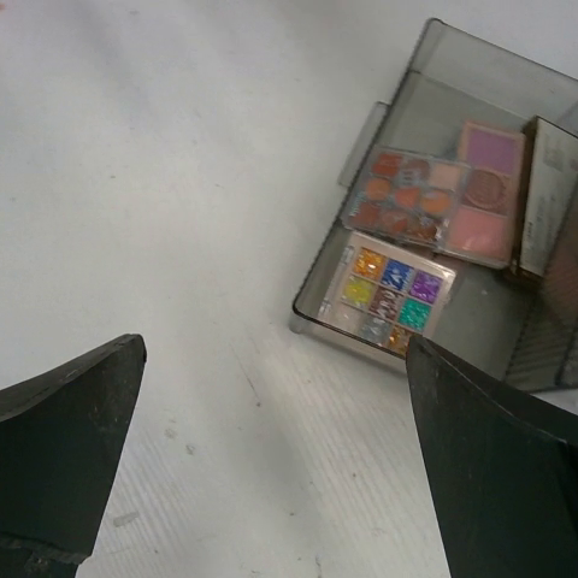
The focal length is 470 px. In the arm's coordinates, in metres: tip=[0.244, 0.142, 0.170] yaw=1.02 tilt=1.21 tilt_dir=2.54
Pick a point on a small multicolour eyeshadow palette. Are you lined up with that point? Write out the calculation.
Small multicolour eyeshadow palette: at (390, 295)
Going straight down, the gripper lands at: (251, 399)
Gap right in the image ~ 0.084 m
Gap up in the image ~ 0.063 m
Image right, in the arm's axes = (cos(yaw), sin(yaw)) = (cos(1.02), sin(1.02)) = (0.523, 0.852)
Image up, in the arm's axes = (-sin(yaw), cos(yaw)) = (-0.852, 0.523)
Move = gap right * image right + gap up * image up = 0.084 * (0.523, 0.852) + 0.063 * (-0.852, 0.523) = (-0.010, 0.105) m
Target = tip + move = (0.244, 0.142) + (-0.010, 0.105) = (0.234, 0.247) m
Length of the move = sqrt((-0.010)**2 + 0.105**2) = 0.105 m
Lined up (within 0.02 m)? 0.105 >= 0.02, so no
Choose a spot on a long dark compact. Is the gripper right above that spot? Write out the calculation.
Long dark compact: at (553, 193)
Going straight down, the gripper lands at: (251, 399)
Gap right in the image ~ 0.199 m
Gap up in the image ~ 0.139 m
Image right, in the arm's axes = (cos(yaw), sin(yaw)) = (cos(1.02), sin(1.02)) = (0.523, 0.852)
Image up, in the arm's axes = (-sin(yaw), cos(yaw)) = (-0.852, 0.523)
Move = gap right * image right + gap up * image up = 0.199 * (0.523, 0.852) + 0.139 * (-0.852, 0.523) = (-0.014, 0.242) m
Target = tip + move = (0.244, 0.142) + (-0.014, 0.242) = (0.230, 0.384) m
Length of the move = sqrt((-0.014)**2 + 0.242**2) = 0.242 m
Lined up (within 0.02 m)? 0.242 >= 0.02, so no
